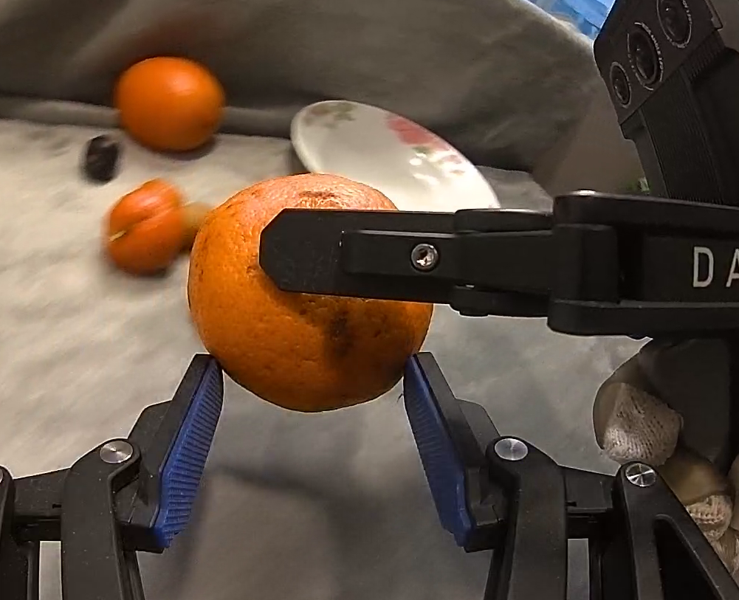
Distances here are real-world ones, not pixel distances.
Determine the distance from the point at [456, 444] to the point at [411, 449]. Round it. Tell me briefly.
It's about 13 cm.
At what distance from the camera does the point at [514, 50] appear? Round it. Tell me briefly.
I'd estimate 38 cm.
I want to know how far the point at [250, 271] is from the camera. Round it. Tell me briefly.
About 11 cm from the camera.
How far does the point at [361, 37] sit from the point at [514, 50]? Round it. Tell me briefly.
About 17 cm.
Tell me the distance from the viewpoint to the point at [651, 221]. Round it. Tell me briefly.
The camera is 6 cm from the point at [651, 221].
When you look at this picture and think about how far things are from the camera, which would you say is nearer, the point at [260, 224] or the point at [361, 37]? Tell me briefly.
Looks like the point at [260, 224].
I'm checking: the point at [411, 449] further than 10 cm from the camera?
Yes.
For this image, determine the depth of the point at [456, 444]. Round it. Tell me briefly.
9 cm, roughly.
